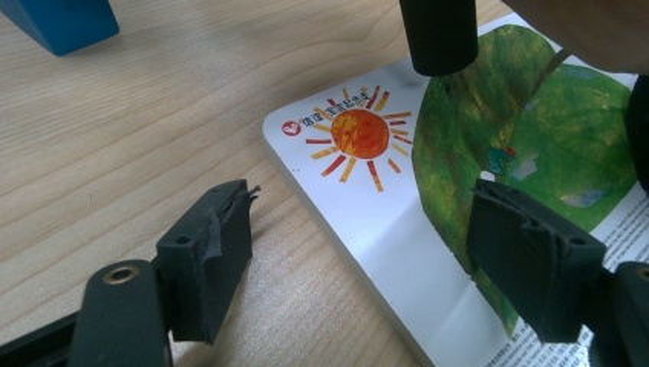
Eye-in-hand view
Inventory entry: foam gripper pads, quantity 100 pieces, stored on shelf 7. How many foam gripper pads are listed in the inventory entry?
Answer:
100 pieces
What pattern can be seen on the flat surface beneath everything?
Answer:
Pale wood grain
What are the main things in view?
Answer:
A picture book, a blue object, black gripper parts and a wooden surface
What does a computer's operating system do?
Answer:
It manages the computer's hardware and lets other programs run on it.
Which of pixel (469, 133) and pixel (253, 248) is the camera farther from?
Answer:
pixel (469, 133)
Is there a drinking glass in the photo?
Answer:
No, there is no drinking glass in view.
